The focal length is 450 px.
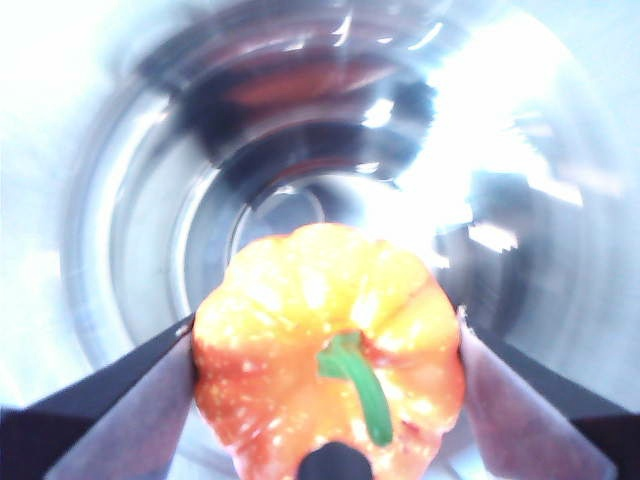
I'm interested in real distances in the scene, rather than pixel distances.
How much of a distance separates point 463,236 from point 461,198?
2.3 centimetres

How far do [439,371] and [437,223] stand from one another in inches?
7.00

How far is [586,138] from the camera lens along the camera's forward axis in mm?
217

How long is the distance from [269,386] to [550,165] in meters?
0.185

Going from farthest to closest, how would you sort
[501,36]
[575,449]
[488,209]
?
1. [488,209]
2. [501,36]
3. [575,449]

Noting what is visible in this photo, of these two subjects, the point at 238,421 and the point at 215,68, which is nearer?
the point at 238,421

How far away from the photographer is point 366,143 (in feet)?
0.902

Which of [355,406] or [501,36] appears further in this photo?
[501,36]

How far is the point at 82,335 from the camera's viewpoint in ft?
0.657

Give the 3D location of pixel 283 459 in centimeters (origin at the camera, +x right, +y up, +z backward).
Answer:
(-0.9, -4.7, -9.6)

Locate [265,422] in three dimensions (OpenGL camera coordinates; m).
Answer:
(-0.014, -0.041, -0.101)

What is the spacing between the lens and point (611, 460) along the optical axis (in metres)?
0.067

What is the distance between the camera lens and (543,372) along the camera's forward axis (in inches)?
3.79

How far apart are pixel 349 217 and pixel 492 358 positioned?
0.633 feet

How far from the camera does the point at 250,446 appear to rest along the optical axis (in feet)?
0.331

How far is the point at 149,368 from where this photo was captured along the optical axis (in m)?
0.094

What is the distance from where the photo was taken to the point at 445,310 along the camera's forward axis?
117 mm
